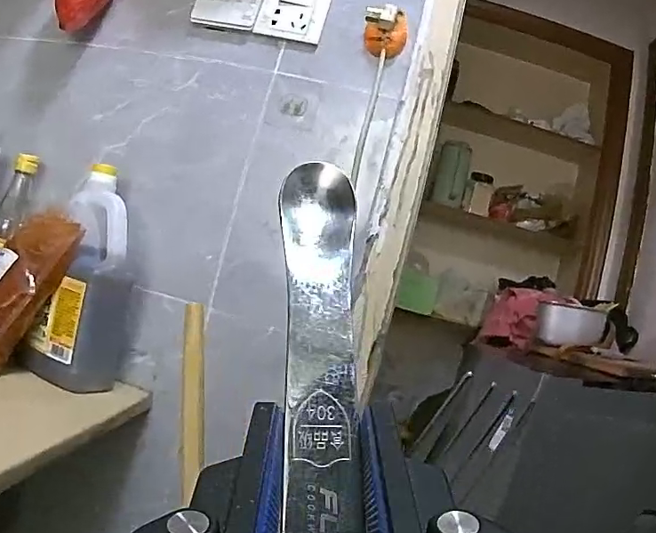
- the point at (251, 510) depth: 8.3 centimeters
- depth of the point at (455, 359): 187.7 centimeters
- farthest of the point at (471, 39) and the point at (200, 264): the point at (471, 39)
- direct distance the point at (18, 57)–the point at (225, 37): 32.1 centimeters
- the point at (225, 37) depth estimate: 64.6 centimeters
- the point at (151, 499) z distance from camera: 63.0 centimeters
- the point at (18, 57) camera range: 66.4 centimeters
